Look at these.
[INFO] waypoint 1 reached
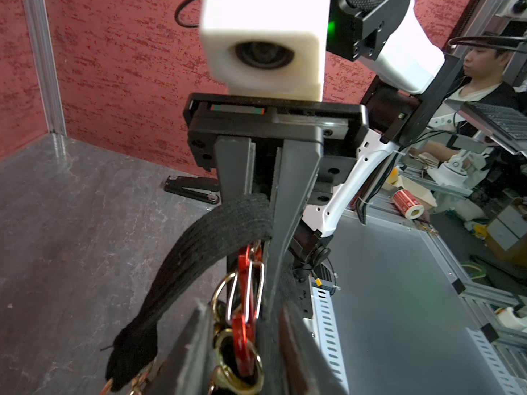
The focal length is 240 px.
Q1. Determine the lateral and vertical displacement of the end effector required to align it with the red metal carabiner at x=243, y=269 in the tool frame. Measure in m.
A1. 0.001m left / 0.007m up

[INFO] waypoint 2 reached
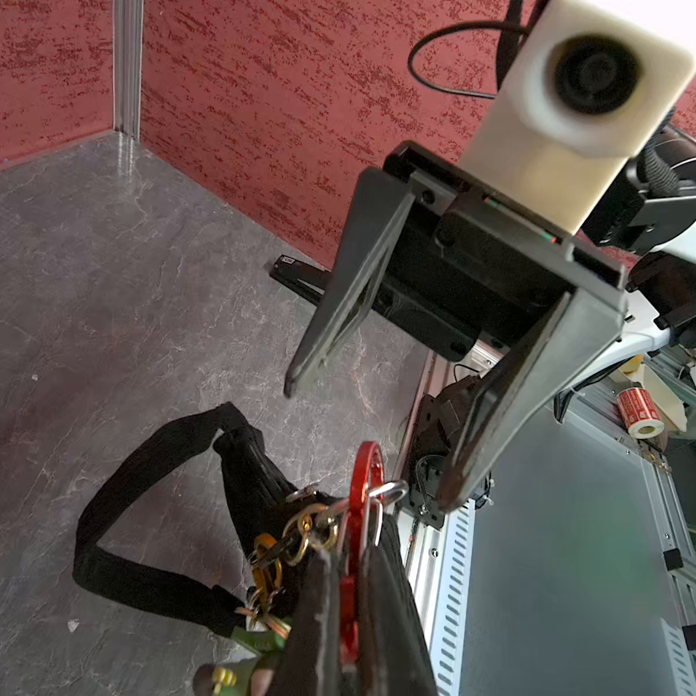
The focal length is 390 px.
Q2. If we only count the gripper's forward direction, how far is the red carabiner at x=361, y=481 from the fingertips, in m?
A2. 0.009m

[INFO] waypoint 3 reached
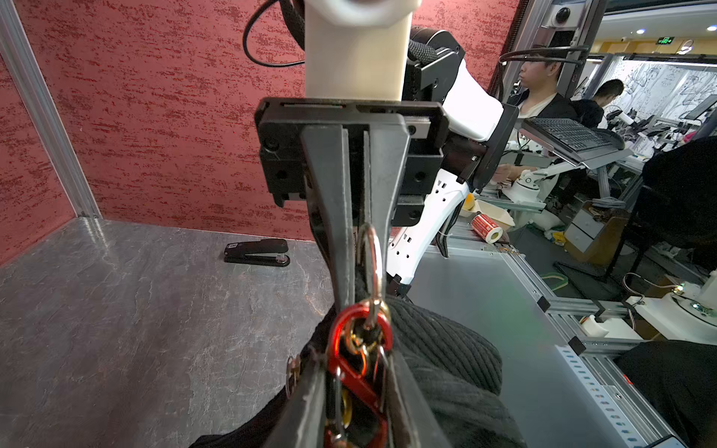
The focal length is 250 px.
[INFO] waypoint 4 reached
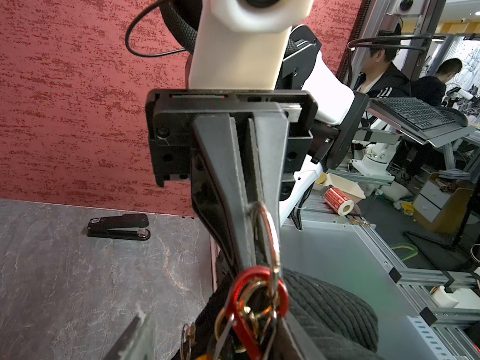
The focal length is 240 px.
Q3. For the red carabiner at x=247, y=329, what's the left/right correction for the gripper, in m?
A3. 0.012m right

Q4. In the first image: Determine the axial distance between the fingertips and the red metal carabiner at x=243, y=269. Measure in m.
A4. 0.015m

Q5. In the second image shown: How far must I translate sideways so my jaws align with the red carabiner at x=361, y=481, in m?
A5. 0.003m right

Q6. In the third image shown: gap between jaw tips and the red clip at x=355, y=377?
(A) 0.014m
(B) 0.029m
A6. A

